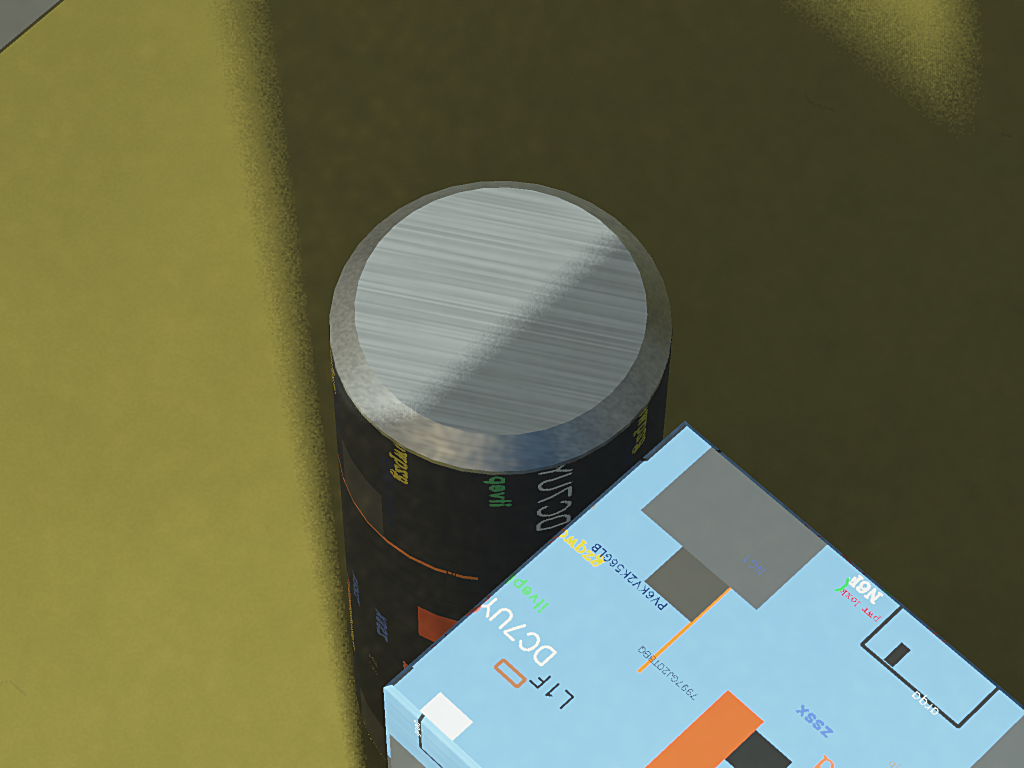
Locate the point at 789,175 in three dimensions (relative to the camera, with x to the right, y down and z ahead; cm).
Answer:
(5.7, -4.3, 68.7)

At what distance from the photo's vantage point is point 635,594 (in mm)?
450

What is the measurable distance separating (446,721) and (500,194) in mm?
111

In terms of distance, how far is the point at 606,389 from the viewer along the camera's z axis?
1.655 ft

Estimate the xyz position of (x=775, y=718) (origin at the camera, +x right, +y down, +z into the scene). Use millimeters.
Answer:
(35, 44, 441)

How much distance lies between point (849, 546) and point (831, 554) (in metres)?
0.191

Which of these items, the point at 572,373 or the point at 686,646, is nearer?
the point at 686,646

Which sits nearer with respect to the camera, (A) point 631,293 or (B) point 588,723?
(B) point 588,723

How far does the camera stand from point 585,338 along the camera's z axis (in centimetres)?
50.9

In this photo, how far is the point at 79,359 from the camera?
66.3 centimetres

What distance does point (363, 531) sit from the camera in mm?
543

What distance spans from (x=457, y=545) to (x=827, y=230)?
0.182 meters

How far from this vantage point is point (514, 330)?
510 mm

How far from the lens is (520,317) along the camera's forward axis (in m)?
0.511

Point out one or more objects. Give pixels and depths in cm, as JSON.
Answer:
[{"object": "can", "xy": [481, 401], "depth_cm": 50.3}]

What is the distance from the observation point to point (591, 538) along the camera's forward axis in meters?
0.454

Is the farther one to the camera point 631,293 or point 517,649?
point 631,293

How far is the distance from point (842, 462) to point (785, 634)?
0.208 meters
